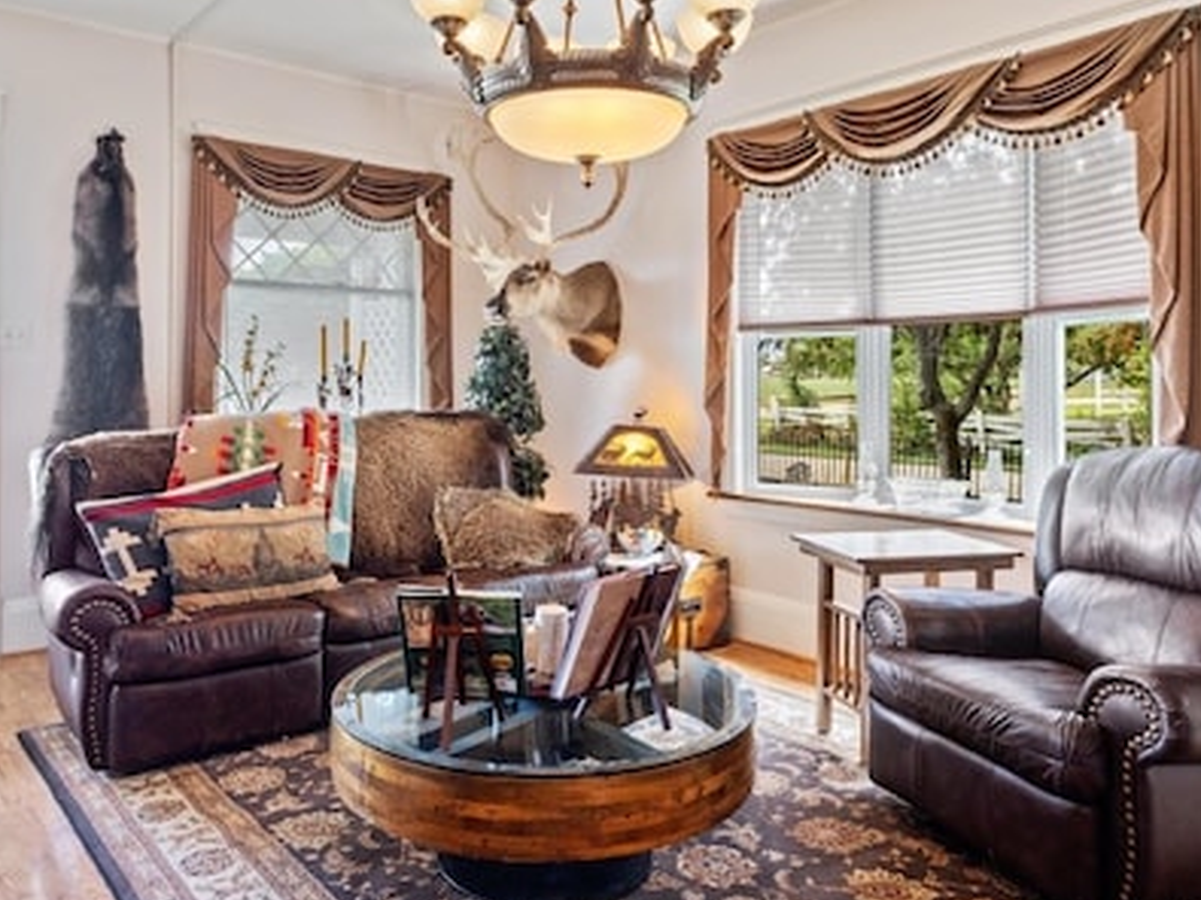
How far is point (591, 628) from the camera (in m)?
2.291
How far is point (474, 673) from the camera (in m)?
2.305
